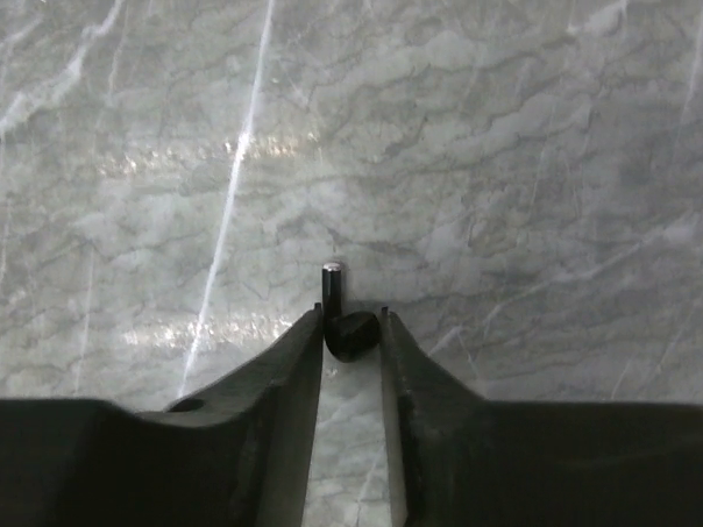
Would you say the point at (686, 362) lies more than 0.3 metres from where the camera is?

No

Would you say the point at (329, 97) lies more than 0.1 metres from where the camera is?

Yes

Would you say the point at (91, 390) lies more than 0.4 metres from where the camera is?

No

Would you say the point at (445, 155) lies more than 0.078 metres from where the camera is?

Yes

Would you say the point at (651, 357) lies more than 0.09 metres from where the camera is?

Yes

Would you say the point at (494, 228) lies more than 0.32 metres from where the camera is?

No

